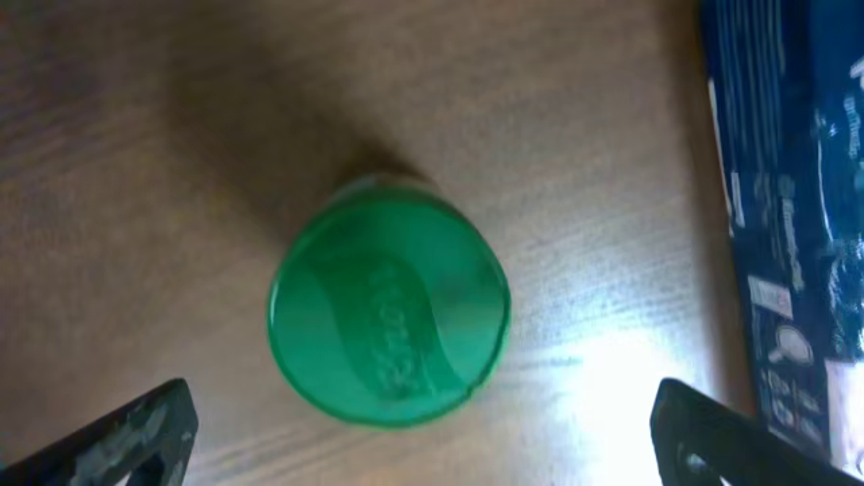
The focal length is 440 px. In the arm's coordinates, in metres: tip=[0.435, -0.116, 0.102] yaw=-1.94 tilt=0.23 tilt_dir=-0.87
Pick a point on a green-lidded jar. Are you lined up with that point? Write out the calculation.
Green-lidded jar: at (388, 316)
Spot straight below the gripper: (417, 351)
Error right in the picture ≈ -0.007 m
Error up in the picture ≈ 0.011 m
Picture right, in the arm's axes = (cos(yaw), sin(yaw)) = (cos(-1.94), sin(-1.94)) = (-0.361, -0.933)
Picture up, in the arm's axes = (-sin(yaw), cos(yaw)) = (0.933, -0.361)
Move = error right × picture right + error up × picture up = -0.007 × (-0.361, -0.933) + 0.011 × (0.933, -0.361) = (0.013, 0.003) m
Target = tip + move = (0.435, -0.116) + (0.013, 0.003) = (0.448, -0.113) m
Length of the move = √(0.013² + 0.003²) = 0.013 m
Lined up (within 0.02 m)? 0.013 < 0.02, so yes
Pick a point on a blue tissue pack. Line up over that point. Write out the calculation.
Blue tissue pack: at (785, 45)
Spot straight below the gripper: (417, 351)
Error right in the picture ≈ 0.131 m
Error up in the picture ≈ 0.089 m
Picture right, in the arm's axes = (cos(yaw), sin(yaw)) = (cos(-1.94), sin(-1.94)) = (-0.361, -0.933)
Picture up, in the arm's axes = (-sin(yaw), cos(yaw)) = (0.933, -0.361)
Move = error right × picture right + error up × picture up = 0.131 × (-0.361, -0.933) + 0.089 × (0.933, -0.361) = (0.036, -0.154) m
Target = tip + move = (0.435, -0.116) + (0.036, -0.154) = (0.471, -0.270) m
Length of the move = √(0.036² + (-0.154)²) = 0.158 m
Lined up to begin with (within 0.02 m)? 0.158 ≥ 0.02, so no
